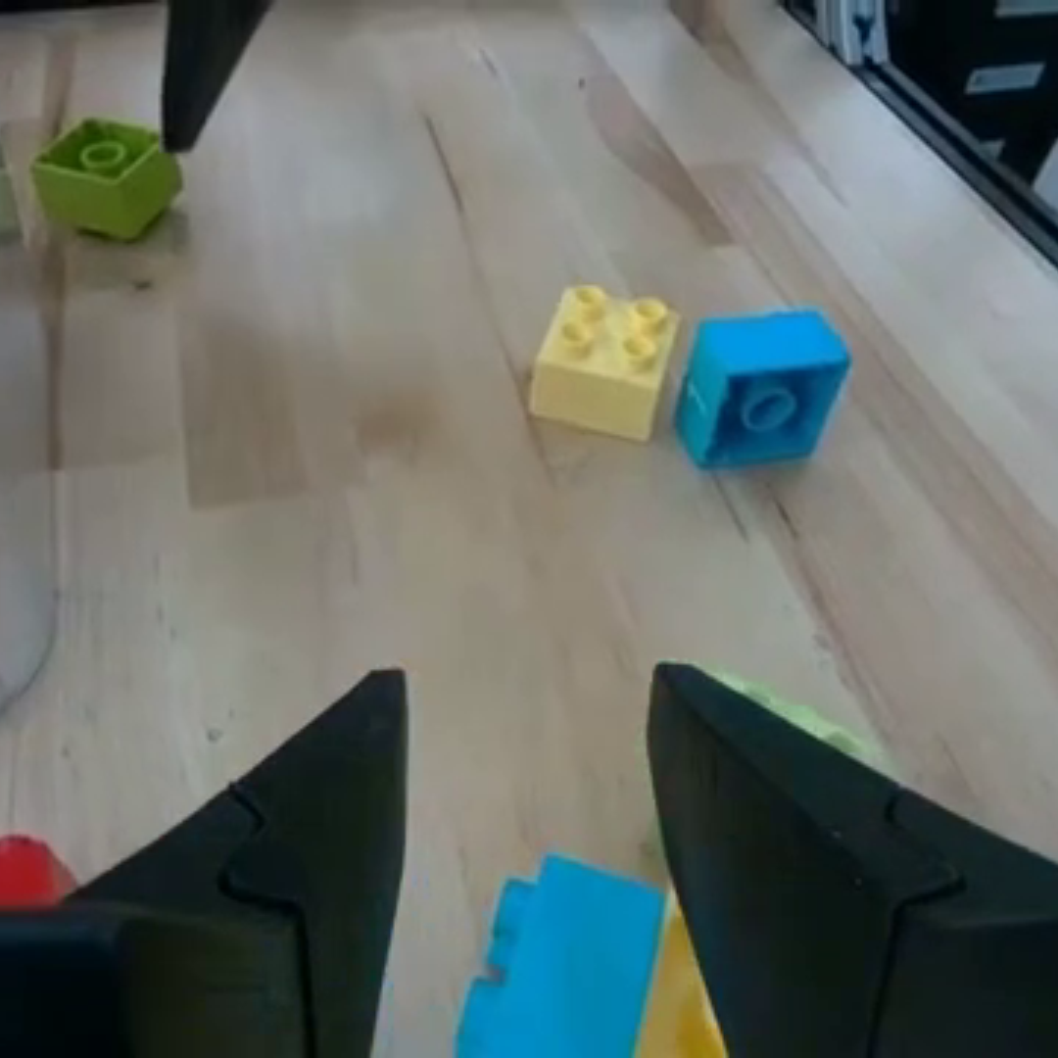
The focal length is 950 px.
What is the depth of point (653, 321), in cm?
24.1
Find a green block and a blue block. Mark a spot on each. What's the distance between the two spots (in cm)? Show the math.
Green block: pixel (104, 171), depth ≈ 29.0 cm
Blue block: pixel (771, 362), depth ≈ 22.0 cm
Offset in the image plane ≈ 19.4 cm
Depth offset = 29.0 - 22.0 = 7.0 cm
Total distance = √(offset in the image plane² + depth offset²) = √(19.4² + 7.0²) = 20.6 cm
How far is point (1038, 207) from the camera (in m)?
0.323
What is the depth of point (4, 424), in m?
0.245
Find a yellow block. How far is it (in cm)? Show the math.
Position in the image: (601, 365)
Edge pixels: (586, 428), (617, 299)
Span in the image = √((617 - 586)² + (428 - 299)²) = 133 px
Real span ≈ 3.6 cm
Distance from the camera = focal length × real span / span in the image = 950 × 3.6 / 133 = 25.7 cm
